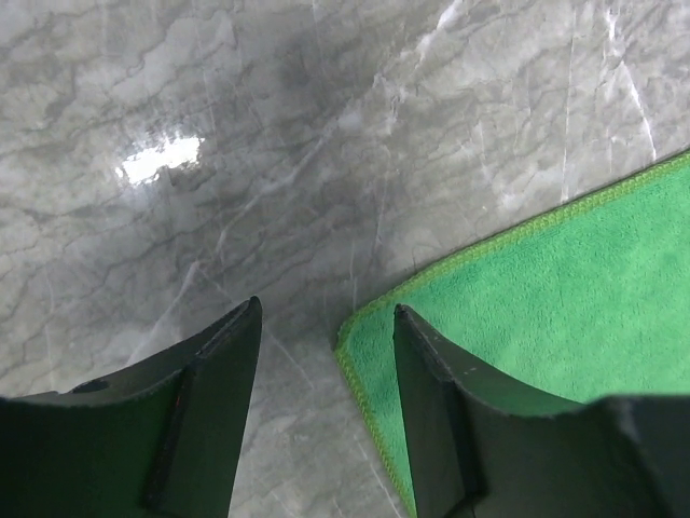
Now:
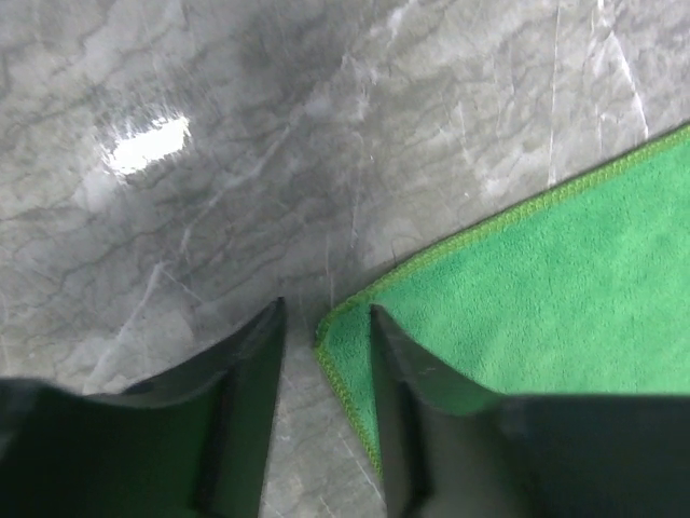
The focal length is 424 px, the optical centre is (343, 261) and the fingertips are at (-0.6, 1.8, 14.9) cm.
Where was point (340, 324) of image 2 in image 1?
[361, 327]
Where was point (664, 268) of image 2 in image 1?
[671, 285]
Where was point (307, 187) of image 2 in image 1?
[337, 195]
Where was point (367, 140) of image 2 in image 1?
[393, 154]
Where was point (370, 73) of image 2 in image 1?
[398, 92]
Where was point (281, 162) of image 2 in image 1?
[314, 171]
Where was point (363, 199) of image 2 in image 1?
[388, 208]
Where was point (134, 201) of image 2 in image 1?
[176, 202]
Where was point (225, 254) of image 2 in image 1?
[257, 255]
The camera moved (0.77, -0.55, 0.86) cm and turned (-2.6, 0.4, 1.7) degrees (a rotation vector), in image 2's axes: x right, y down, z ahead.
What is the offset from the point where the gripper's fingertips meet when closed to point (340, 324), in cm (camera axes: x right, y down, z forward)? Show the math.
Same point in image 1: (361, 327)
Lens distortion: small
Corrected for the turn = (361, 327) rotated by (2.6, -0.4, -1.7) degrees = (360, 307)
Disparity in x = 360 - 340 = 20 px
Pixels from centre = 360 - 343 = 17 px
Depth = (focal length * move right - pixels from centre * move ahead) / disparity = (424 * 0.77 - 17 * 0.86) / 20 = (326.48 - 14.62) / 20 = 311.86 / 20 = 15.6 cm
Right of the camera = (x - centre x) * depth / focal length = (340 - 343) * 15.6 / 424 = -0.1 cm
Down from the camera = (y - centre y) * depth / focal length = (324 - 261) * 15.6 / 424 = 2.3 cm
Offset = (right, down, depth) - fingertips = (-0.1, 2.3, 15.6) - (-0.6, 1.8, 14.9) = (0.5, 0.5, 0.7) cm
Would closing now pinch that exact spot? yes
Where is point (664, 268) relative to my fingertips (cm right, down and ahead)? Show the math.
Same point in image 1: (671, 285)
Lens distortion: small
Corrected for the turn = (671, 285) rotated by (2.6, -0.4, -1.7) degrees = (666, 256)
Disparity in y = 256 - 268 = -12 px
Pixels from centre = 256 - 261 = -5 px
Depth = (focal length * move down - pixels from centre * move ahead) / disparity = (424 * (-0.55) - (-5) * 0.86) / (-12) = (-233.2 - (-4.3)) / (-12) = -228.9 / (-12) = 19.1 cm
Right of the camera ~ 14.7 cm
Down from the camera ~ 0.3 cm
Offset = (right, down, depth) - fingertips = (14.7, 0.3, 19.1) - (-0.6, 1.8, 14.9) = (15.3, -1.5, 4.2) cm
Would closing now pinch that exact spot? no
